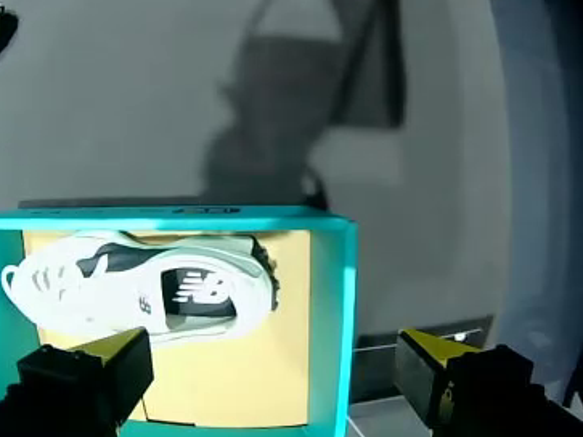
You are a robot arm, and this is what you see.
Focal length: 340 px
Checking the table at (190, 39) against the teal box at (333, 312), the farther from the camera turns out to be the table.
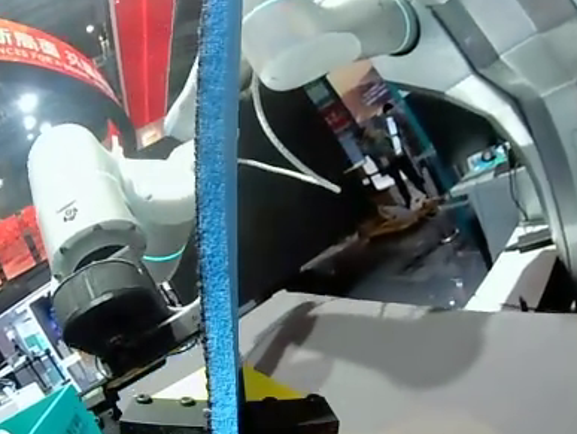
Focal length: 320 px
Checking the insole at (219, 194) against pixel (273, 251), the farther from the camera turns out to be pixel (273, 251).
